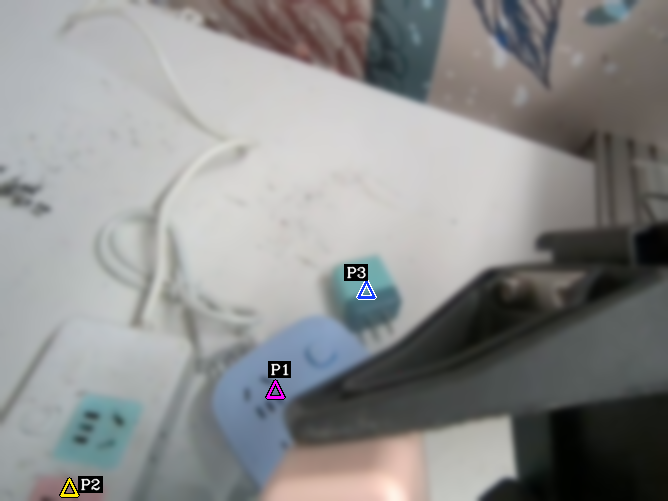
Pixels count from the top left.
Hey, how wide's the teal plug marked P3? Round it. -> 4 cm.
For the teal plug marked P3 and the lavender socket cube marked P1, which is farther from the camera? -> The teal plug.
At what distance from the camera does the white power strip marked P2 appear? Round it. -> 24 cm.
